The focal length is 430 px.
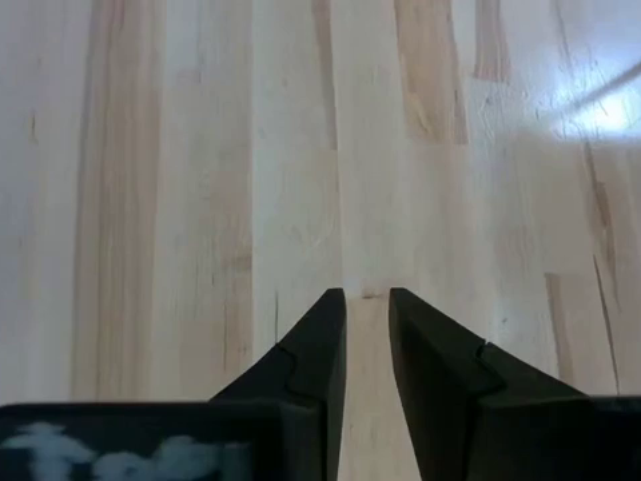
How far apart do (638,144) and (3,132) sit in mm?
395

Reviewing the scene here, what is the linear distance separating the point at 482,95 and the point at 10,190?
26.3cm

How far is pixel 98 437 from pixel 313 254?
0.182m

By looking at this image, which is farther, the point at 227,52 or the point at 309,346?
the point at 227,52

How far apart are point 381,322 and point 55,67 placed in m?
0.195

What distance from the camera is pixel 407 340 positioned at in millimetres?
85

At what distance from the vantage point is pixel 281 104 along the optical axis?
23.1cm

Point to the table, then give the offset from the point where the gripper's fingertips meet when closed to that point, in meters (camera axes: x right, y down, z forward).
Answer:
[605, 108], offset (0.197, -0.116, 0.202)

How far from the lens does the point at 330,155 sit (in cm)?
23.3

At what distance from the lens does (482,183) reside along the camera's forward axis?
0.260 m

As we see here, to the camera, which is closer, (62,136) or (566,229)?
(62,136)

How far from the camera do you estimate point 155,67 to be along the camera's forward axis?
215 millimetres

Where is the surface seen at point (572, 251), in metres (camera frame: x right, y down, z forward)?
(0.161, 0.007, 0.270)

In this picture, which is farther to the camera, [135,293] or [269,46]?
[269,46]

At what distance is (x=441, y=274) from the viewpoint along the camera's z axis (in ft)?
0.777

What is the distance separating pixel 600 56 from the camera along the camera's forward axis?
0.323 m

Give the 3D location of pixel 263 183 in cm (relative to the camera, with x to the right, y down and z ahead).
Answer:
(-2.8, -2.8, 21.8)

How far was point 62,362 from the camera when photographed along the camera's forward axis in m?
0.175
